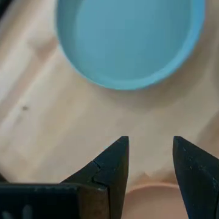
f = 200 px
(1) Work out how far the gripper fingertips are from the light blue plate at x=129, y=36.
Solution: around 18.9 centimetres
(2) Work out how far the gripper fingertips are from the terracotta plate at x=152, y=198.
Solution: around 19.0 centimetres
